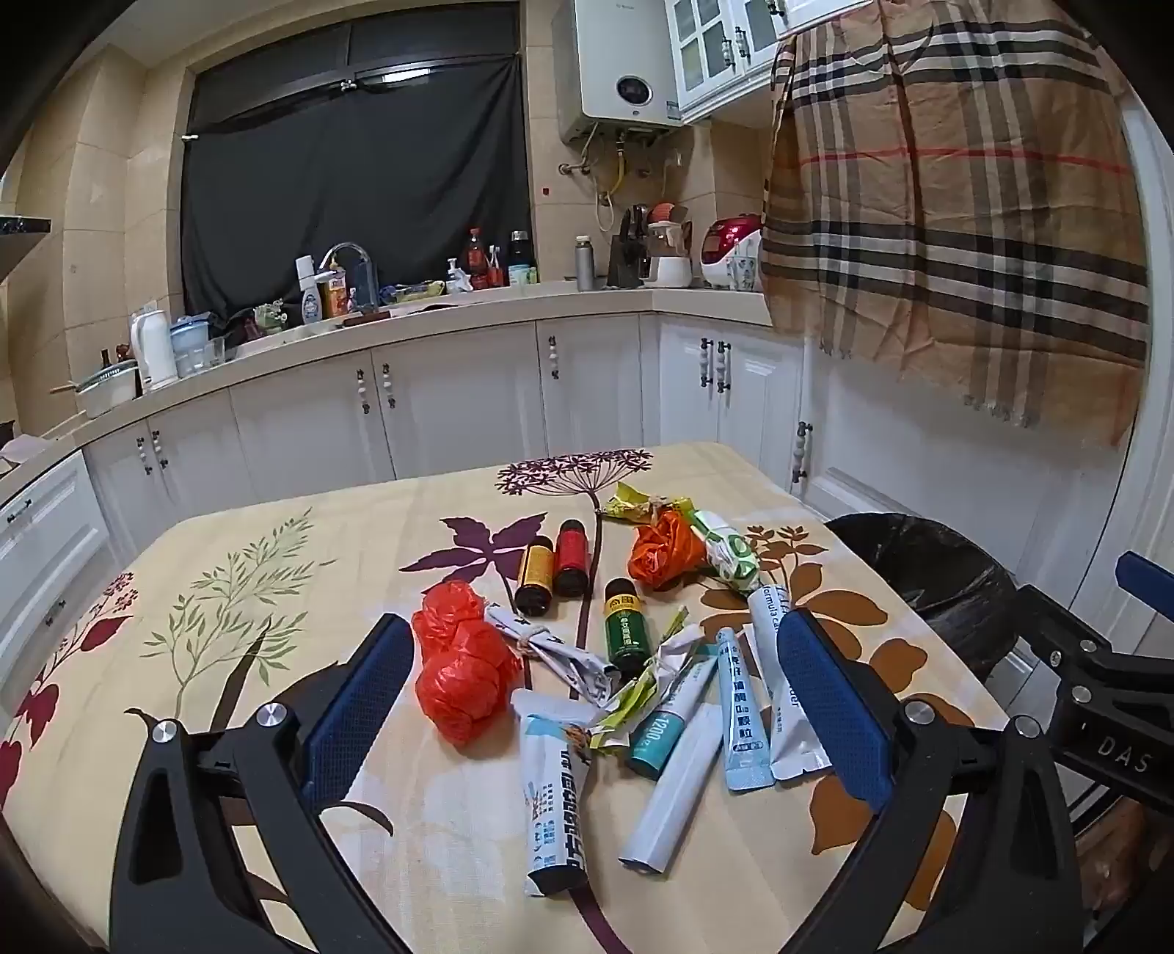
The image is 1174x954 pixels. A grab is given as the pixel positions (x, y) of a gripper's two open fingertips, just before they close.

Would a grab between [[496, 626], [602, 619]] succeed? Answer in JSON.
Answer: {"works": false, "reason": "misses"}

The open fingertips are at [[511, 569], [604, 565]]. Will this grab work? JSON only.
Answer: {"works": true}

